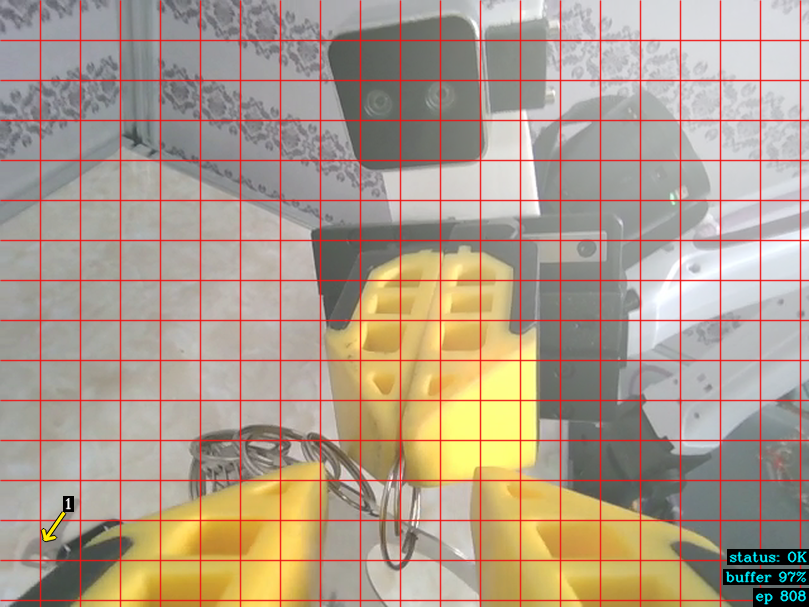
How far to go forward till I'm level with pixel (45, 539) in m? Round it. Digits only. 0.19
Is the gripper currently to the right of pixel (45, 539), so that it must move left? yep
